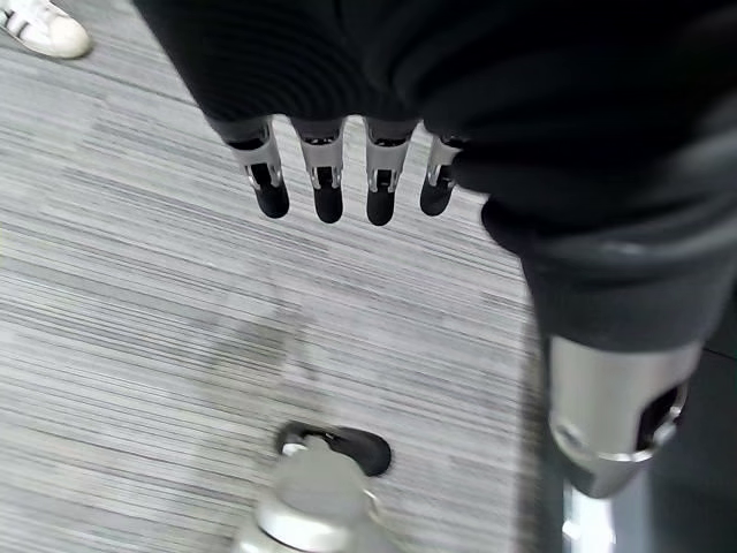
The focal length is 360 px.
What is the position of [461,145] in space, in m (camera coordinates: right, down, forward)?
(0.017, -0.031, 0.074)

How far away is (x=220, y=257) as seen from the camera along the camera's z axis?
625 millimetres

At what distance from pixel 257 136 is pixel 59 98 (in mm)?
811

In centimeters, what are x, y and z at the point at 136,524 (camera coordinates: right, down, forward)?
(-33.0, 31.2, 49.5)

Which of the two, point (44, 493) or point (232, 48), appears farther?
point (44, 493)

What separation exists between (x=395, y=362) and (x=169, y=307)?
38.3 cm

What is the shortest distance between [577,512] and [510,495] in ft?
0.470

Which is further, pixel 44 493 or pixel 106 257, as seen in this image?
pixel 106 257

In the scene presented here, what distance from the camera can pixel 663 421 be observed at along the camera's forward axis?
73 mm

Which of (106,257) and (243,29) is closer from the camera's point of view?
(243,29)

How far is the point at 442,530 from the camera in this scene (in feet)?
1.886

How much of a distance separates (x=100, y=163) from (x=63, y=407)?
0.410 m

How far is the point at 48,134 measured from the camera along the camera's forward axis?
62.8cm

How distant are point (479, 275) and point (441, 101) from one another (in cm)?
69.6

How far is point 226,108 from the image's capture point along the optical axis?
0.091 meters

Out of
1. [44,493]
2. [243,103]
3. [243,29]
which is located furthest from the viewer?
[44,493]

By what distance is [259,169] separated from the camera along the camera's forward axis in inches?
6.00

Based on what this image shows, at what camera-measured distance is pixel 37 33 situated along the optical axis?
2.239ft

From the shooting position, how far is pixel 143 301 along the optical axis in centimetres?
57.9

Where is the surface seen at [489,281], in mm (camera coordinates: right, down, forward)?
(227, -31, 726)

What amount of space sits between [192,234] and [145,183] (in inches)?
4.98

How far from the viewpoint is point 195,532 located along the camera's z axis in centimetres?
50.7

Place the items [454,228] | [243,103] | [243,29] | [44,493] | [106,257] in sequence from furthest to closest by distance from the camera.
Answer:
1. [454,228]
2. [106,257]
3. [44,493]
4. [243,103]
5. [243,29]
